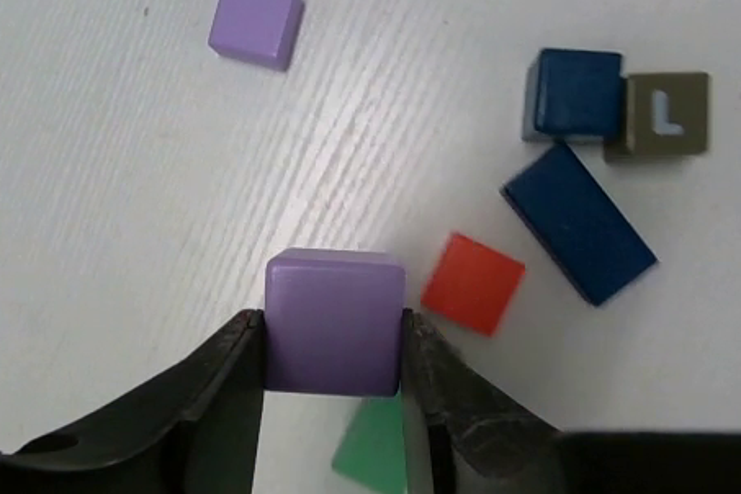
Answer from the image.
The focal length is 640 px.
The length of the blue brick at pixel [566, 208] is about 6 cm.
